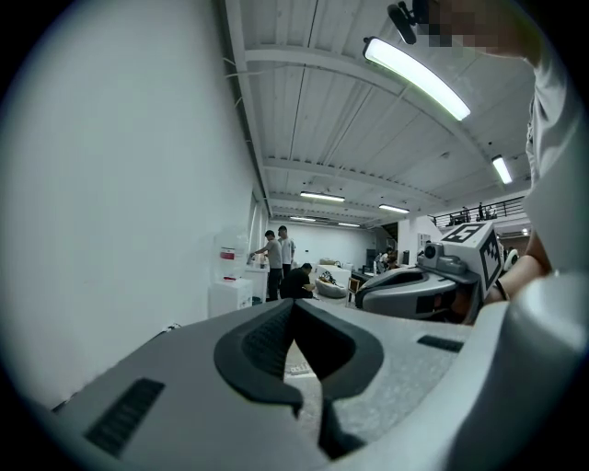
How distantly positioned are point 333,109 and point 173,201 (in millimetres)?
2063

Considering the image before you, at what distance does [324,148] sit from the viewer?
7.601ft

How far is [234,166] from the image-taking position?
1684 mm

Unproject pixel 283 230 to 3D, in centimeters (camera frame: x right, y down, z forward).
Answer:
(-23.5, -2.7, 367.1)

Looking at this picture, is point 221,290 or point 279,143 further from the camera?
point 279,143

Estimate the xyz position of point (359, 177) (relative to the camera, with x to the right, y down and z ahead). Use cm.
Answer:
(154.8, -126.6, 294.0)

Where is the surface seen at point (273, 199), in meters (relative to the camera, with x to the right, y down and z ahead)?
(-0.612, -1.044, 4.402)

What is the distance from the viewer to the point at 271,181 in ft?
12.843

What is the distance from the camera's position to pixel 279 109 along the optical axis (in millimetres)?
1533

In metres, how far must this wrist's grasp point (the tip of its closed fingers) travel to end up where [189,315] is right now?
1.298

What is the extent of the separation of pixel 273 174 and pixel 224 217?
231.8 centimetres

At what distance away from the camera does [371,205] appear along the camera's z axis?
15.538ft

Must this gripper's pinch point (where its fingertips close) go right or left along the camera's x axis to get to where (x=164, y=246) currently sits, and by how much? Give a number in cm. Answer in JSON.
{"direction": "left", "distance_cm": 78.3}

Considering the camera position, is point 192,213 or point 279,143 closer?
point 192,213

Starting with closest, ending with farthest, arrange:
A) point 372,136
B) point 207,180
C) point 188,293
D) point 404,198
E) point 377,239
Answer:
point 188,293 → point 207,180 → point 372,136 → point 404,198 → point 377,239

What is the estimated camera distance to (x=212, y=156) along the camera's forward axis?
3.619 feet

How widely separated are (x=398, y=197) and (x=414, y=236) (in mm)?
1720

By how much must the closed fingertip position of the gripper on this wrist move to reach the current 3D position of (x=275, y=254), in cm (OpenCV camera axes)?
(-41.1, 48.8, 312.3)

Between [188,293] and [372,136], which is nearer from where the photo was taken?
[188,293]

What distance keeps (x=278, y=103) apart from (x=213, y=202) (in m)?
1.507

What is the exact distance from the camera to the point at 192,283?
3.182ft

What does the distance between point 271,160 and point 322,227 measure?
3230 mm

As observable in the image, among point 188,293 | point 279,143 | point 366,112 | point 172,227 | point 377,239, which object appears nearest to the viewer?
point 172,227

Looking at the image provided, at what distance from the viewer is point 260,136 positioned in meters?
2.089

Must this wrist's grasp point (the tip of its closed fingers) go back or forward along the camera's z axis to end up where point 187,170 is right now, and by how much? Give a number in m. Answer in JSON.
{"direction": "forward", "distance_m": 0.690}

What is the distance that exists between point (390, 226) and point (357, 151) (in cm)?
384.3

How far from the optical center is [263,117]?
166.6cm
